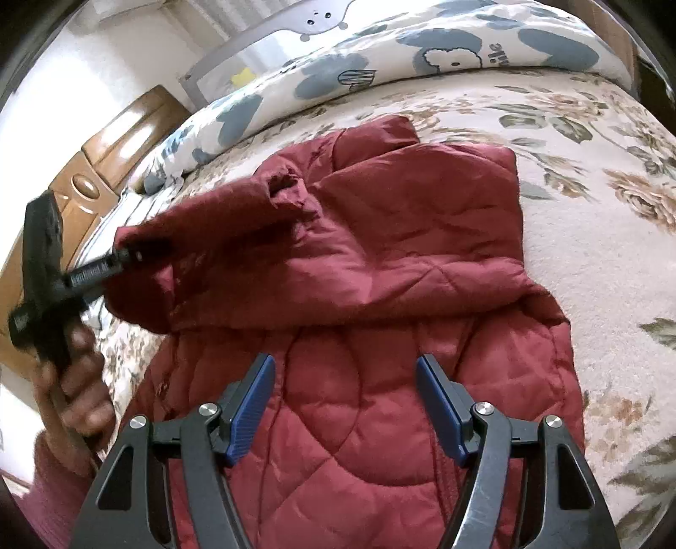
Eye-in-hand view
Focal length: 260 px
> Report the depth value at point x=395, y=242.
Around 20.6cm.
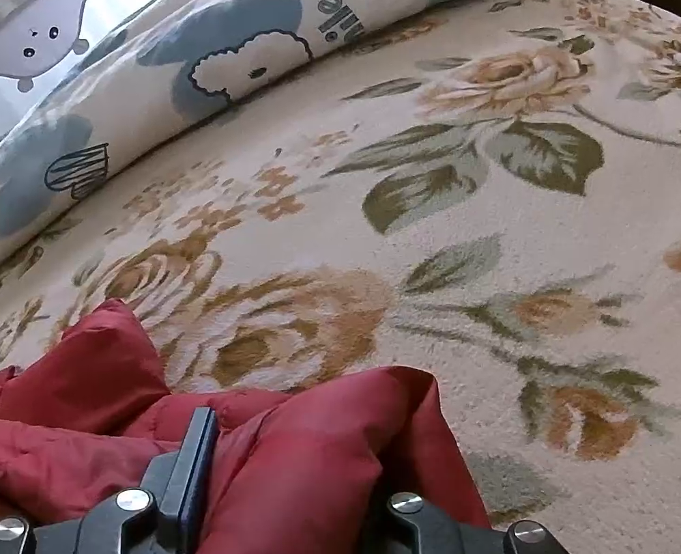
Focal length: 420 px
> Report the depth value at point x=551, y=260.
Around 20.0cm.
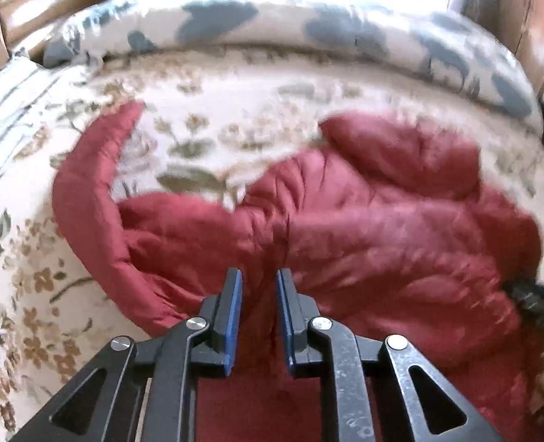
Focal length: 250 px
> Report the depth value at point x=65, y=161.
Around 23.5cm.
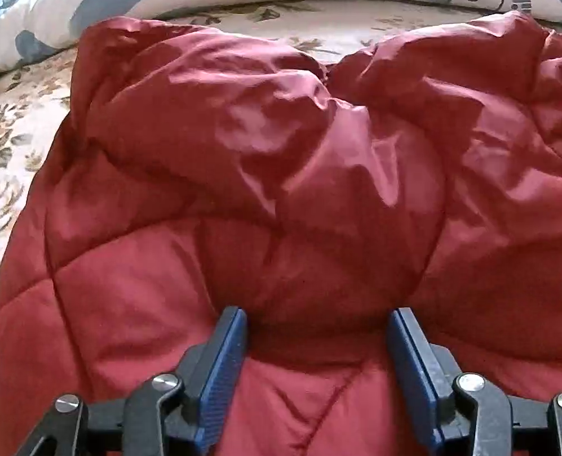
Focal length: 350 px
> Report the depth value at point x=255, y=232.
Around 13.4cm.
